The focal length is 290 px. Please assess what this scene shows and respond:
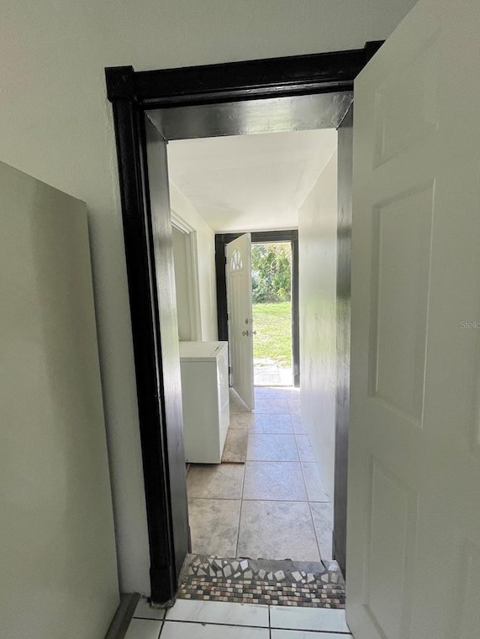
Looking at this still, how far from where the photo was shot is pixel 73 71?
3.15 ft

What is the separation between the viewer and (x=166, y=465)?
44.4 inches

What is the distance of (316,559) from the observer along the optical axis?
4.83 feet

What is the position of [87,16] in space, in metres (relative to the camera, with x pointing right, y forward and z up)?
(-0.49, 0.94, 0.98)

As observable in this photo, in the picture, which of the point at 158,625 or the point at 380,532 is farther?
the point at 158,625

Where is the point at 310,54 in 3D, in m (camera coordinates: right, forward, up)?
(0.22, 0.91, 0.82)

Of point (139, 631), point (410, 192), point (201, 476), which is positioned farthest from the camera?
point (201, 476)

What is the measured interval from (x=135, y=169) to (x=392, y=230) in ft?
2.72

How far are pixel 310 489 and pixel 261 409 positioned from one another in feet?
4.95

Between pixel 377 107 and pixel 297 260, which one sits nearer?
pixel 377 107

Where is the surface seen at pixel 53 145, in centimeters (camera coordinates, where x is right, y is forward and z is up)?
(-64, 99, 60)

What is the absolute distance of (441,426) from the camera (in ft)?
2.11

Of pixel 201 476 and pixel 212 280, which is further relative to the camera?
pixel 212 280

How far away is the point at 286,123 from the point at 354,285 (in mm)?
696

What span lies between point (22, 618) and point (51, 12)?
68.4 inches

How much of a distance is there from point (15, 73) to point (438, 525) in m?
1.78

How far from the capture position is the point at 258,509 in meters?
1.85

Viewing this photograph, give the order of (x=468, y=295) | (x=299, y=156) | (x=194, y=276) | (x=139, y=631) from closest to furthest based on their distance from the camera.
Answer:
1. (x=468, y=295)
2. (x=139, y=631)
3. (x=299, y=156)
4. (x=194, y=276)

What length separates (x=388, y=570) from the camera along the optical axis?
83 cm

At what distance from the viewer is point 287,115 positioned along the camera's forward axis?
1074mm

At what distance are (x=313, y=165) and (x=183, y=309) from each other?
182cm

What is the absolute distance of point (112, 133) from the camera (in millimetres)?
981

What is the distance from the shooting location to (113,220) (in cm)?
101
